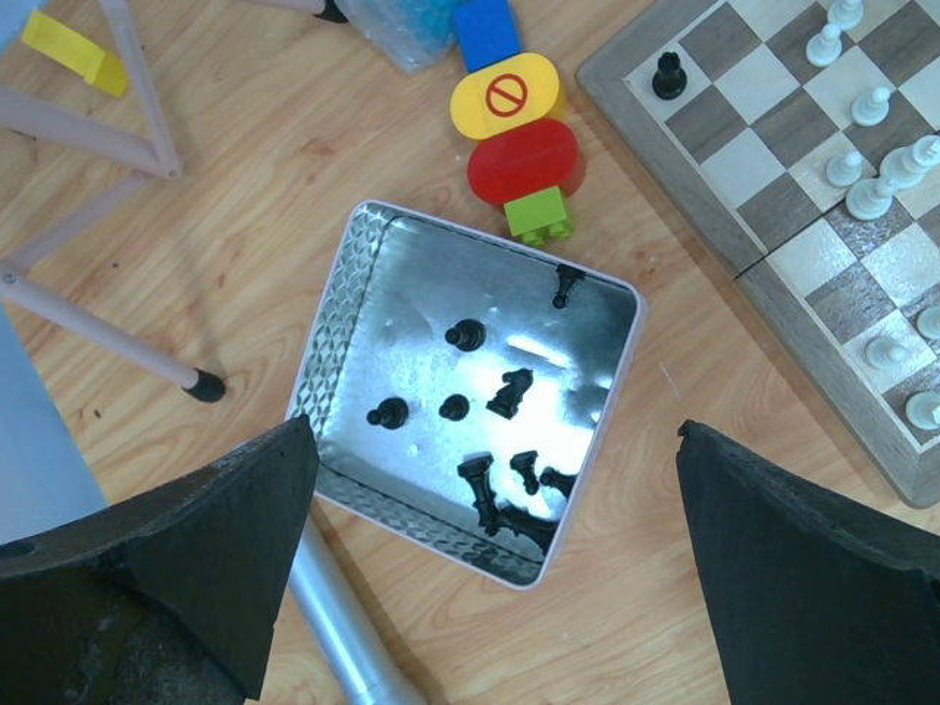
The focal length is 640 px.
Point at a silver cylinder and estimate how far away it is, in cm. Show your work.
Position in the image: (372, 679)
Endpoints: (319, 641), (365, 612)
Span in pixels = sqrt((365 - 319)**2 + (641 - 612)**2) = 54 px
Actual span ~ 3.1 cm
Depth = focal length * actual span / span in pixels = 640 * 3.1 / 54 = 36.7 cm
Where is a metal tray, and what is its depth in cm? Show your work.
Position in the image: (428, 272)
Endpoints: (401, 534), (506, 241)
Span in pixels = sqrt((506 - 401)**2 + (534 - 241)**2) = 311 px
Actual span ~ 18.1 cm
Depth = focal length * actual span / span in pixels = 640 * 18.1 / 311 = 37.2 cm
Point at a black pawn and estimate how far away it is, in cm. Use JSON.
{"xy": [670, 80], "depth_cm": 32.2}
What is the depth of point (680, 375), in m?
0.358
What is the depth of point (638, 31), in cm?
33.8
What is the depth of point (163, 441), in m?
0.455
